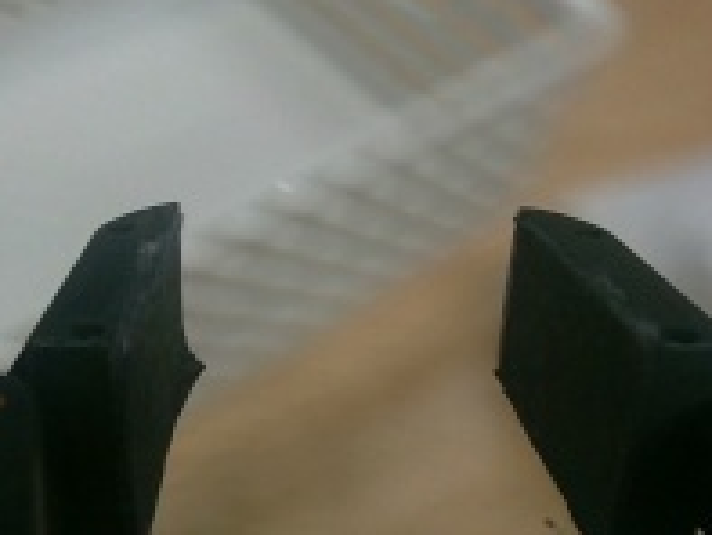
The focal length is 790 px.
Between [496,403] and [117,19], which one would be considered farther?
[117,19]

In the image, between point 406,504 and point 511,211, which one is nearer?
point 406,504

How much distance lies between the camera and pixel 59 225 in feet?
0.869

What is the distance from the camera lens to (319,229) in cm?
21.3

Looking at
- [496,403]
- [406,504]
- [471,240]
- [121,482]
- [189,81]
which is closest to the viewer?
[121,482]

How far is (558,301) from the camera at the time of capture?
0.093 metres

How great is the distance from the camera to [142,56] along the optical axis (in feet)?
1.061

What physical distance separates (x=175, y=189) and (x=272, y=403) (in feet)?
0.305

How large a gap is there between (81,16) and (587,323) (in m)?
0.315

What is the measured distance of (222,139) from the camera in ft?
0.971

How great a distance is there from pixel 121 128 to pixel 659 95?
21.5 centimetres

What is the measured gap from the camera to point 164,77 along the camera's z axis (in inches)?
12.41

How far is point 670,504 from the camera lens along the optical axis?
0.262ft

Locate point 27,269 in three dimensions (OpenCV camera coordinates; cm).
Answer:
(-11.0, 0.1, 25.3)

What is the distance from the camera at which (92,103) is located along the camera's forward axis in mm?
304

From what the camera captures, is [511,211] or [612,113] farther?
[612,113]

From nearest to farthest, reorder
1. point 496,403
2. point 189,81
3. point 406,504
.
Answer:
1. point 406,504
2. point 496,403
3. point 189,81

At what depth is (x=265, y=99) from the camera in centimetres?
31.0

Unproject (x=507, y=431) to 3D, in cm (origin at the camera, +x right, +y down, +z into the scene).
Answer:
(4.2, 4.6, 22.9)

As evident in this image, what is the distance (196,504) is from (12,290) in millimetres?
97

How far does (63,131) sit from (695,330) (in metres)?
0.266

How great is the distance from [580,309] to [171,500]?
0.154 meters

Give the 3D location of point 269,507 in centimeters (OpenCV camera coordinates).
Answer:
(-2.4, 6.4, 21.0)
